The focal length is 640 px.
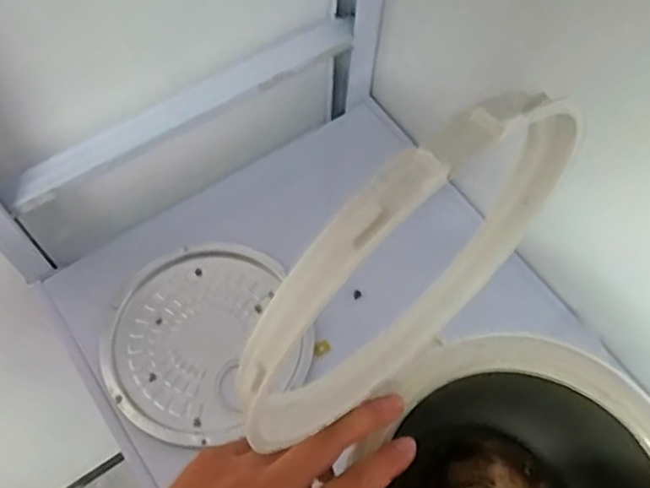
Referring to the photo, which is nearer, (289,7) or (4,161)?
(4,161)

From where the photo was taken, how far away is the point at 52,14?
0.473m

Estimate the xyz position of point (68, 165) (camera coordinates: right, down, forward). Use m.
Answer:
(-0.218, -0.067, 0.542)

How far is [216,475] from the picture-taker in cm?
33.5

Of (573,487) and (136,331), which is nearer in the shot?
(573,487)

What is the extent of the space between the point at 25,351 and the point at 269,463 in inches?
23.66

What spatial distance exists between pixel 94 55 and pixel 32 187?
0.121 meters

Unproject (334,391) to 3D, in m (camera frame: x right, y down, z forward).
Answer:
(0.005, 0.079, 0.343)

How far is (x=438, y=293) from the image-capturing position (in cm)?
36.8

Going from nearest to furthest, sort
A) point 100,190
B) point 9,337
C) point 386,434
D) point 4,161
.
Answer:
point 386,434 < point 4,161 < point 100,190 < point 9,337

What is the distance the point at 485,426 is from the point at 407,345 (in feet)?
0.466

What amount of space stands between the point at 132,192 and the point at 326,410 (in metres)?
0.377

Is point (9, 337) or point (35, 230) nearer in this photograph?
point (35, 230)

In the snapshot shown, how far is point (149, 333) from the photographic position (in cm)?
57.5

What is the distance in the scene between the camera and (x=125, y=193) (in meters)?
0.623

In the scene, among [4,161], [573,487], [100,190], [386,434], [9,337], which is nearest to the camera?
[386,434]

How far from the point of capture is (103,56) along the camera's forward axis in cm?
53.7

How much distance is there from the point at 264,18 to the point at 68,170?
23.2 centimetres

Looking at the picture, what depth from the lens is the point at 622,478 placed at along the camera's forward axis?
45.2 centimetres

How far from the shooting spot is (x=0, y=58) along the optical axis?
0.465 metres

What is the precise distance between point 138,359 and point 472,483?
0.985 feet

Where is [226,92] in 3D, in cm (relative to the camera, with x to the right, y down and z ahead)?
(-9.1, -14.0, 58.5)

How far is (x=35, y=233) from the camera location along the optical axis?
567 millimetres
